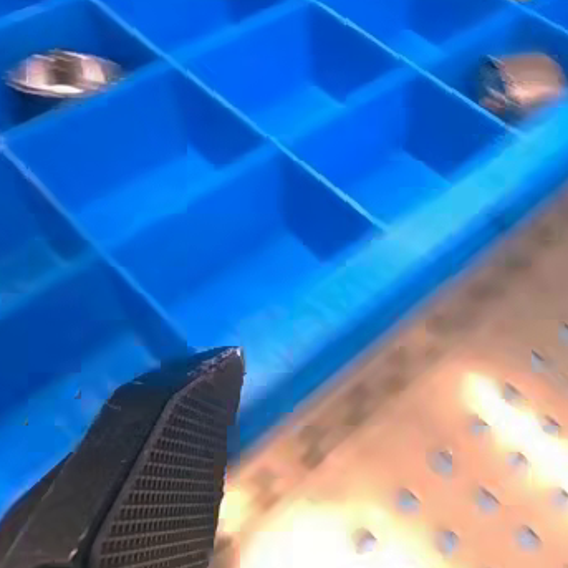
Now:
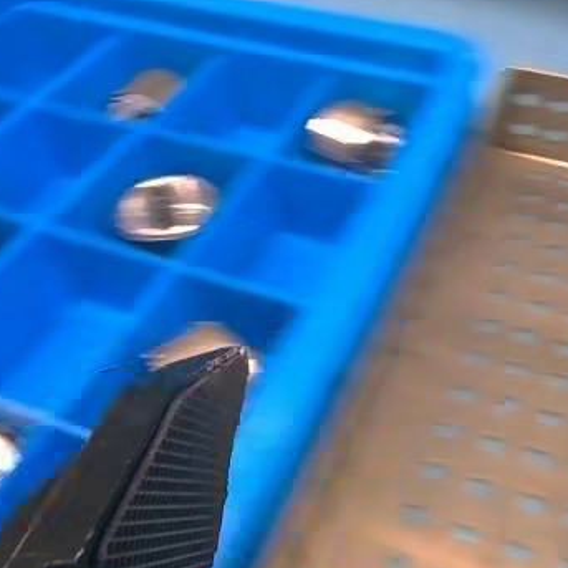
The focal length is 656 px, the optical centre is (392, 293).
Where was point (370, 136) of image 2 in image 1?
out of view
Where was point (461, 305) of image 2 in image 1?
out of view
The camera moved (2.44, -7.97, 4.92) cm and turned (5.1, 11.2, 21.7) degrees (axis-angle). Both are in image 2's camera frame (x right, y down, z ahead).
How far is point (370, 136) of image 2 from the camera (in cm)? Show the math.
In image 1: out of view, so can't triangulate
Depth by eye ≈ 26.9 cm
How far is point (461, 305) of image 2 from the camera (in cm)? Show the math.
In image 1: out of view, so can't triangulate
Depth by eye ≈ 25.1 cm
